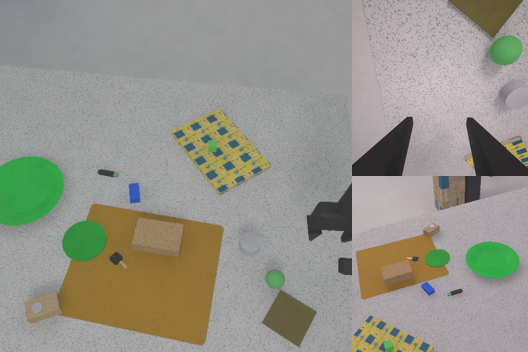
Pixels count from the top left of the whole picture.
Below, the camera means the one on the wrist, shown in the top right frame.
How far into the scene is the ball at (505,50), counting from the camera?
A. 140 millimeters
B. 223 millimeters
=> A
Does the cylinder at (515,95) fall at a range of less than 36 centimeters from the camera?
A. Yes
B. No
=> A
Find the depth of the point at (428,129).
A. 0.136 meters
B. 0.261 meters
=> B
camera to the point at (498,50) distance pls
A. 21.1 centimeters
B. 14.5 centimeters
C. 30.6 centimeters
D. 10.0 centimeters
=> B
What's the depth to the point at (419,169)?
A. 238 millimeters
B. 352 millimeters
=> B
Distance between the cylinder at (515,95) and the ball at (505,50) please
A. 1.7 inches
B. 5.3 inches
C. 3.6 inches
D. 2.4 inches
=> C
